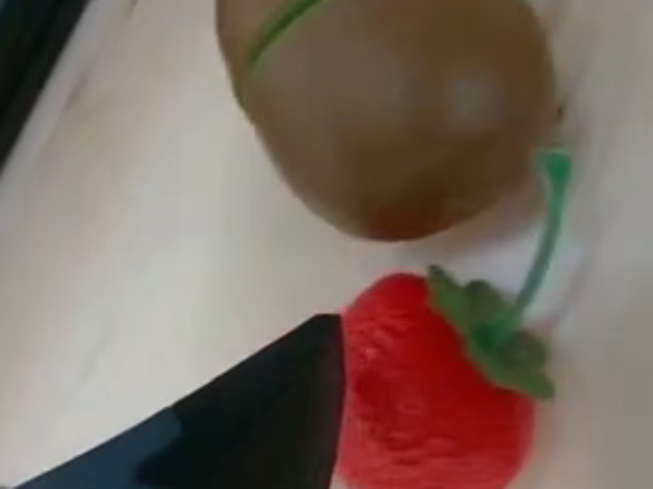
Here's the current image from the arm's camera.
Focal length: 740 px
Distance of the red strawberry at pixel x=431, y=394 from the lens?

11.1 centimetres

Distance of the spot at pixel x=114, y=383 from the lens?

16.5 centimetres

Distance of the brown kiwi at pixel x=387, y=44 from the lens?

10.6 centimetres

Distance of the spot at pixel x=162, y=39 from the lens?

17.0 centimetres

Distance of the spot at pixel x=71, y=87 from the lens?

17.7 centimetres

